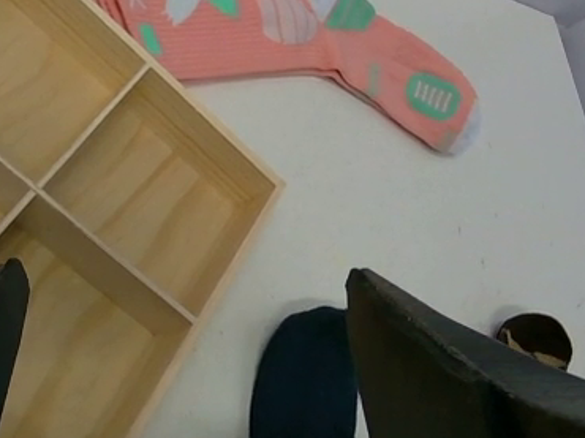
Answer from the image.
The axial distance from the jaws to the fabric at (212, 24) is 304 mm.
